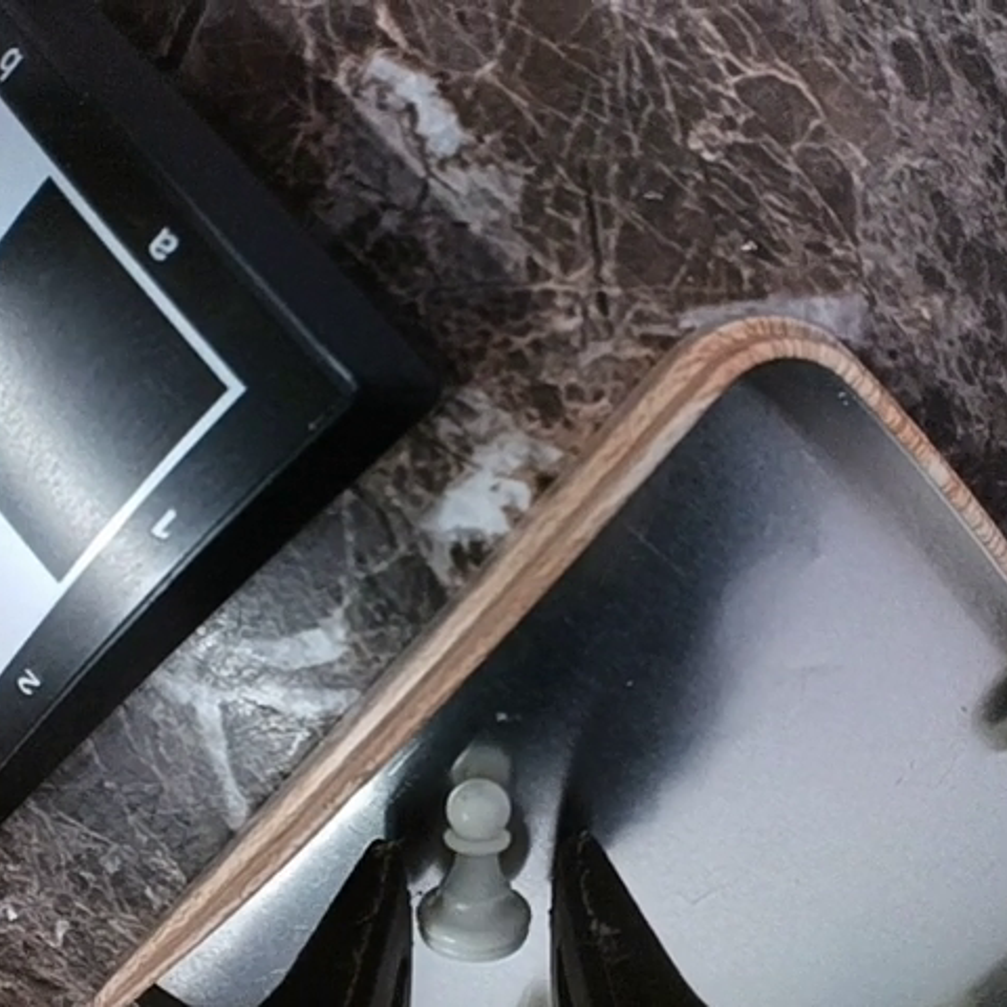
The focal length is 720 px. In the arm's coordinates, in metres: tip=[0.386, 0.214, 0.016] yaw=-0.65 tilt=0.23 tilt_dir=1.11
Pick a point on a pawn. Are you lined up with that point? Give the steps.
Pawn: at (470, 917)
Going straight down, the gripper lands at: (480, 870)
Gap right in the image: about -0.001 m
Gap up in the image: about -0.001 m
Image right, in the arm's axes = (cos(yaw), sin(yaw)) = (cos(-0.65), sin(-0.65)) = (0.796, -0.605)
Image up, in the arm's axes = (-sin(yaw), cos(yaw)) = (0.605, 0.796)
Move = gap right * image right + gap up * image up = -0.001 * (0.796, -0.605) + (-0.001) * (0.605, 0.796) = (-0.001, 0.000) m
New position = tip + move = (0.386, 0.214) + (-0.001, 0.000) = (0.385, 0.214) m
Length of the move = sqrt((-0.001)^2 + 0.000^2) = 0.001 m
Lined up (within 0.02 m)? 0.001 < 0.02, so yes
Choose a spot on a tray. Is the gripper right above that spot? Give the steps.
Tray: at (760, 649)
Going straight down, the gripper lands at: (480, 870)
Gap right in the image: about 0.035 m
Gap up in the image: about 0.035 m
Image right, in the arm's axes = (cos(yaw), sin(yaw)) = (cos(-0.65), sin(-0.65)) = (0.796, -0.605)
Image up, in the arm's axes = (-sin(yaw), cos(yaw)) = (0.605, 0.796)
Move = gap right * image right + gap up * image up = 0.035 * (0.796, -0.605) + 0.035 * (0.605, 0.796) = (0.049, 0.007) m
New position = tip + move = (0.386, 0.214) + (0.049, 0.007) = (0.435, 0.221) m
Length of the move = sqrt(0.049^2 + 0.007^2) = 0.049 m
Lined up (within 0.02 m)? 0.049 >= 0.02, so no
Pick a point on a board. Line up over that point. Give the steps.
Board: at (80, 378)
Going straight down, the gripper lands at: (480, 870)
Gap right in the image: about -0.040 m
Gap up in the image: about 0.070 m
Image right, in the arm's axes = (cos(yaw), sin(yaw)) = (cos(-0.65), sin(-0.65)) = (0.796, -0.605)
Image up, in the arm's axes = (-sin(yaw), cos(yaw)) = (0.605, 0.796)
Move = gap right * image right + gap up * image up = -0.040 * (0.796, -0.605) + 0.070 * (0.605, 0.796) = (0.011, 0.080) m
New position = tip + move = (0.386, 0.214) + (0.011, 0.080) = (0.397, 0.294) m
Length of the move = sqrt(0.011^2 + 0.080^2) = 0.081 m
Lined up to begin with (within 0.02 m)? 0.081 >= 0.02, so no
